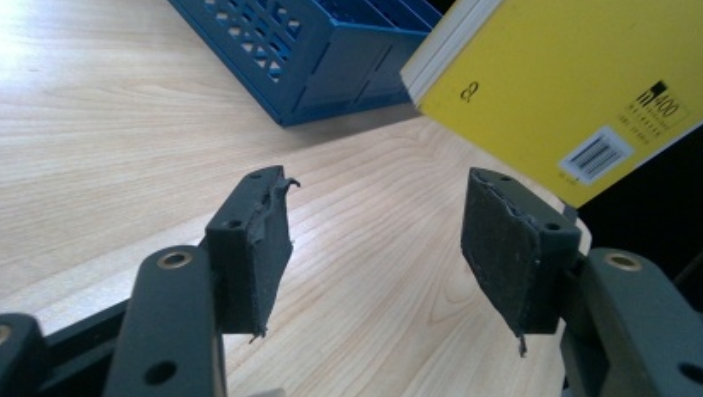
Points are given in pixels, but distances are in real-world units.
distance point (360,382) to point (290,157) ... 15.7 cm
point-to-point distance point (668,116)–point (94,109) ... 31.5 cm
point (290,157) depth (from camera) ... 27.1 cm
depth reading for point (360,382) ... 18.4 cm
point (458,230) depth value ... 32.3 cm
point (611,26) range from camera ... 16.1 cm
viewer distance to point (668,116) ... 19.4 cm
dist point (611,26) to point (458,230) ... 19.4 cm
